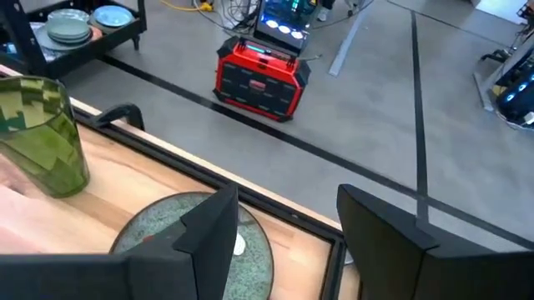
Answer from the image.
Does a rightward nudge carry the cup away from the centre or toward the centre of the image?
toward the centre
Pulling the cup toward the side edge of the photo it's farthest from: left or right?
right
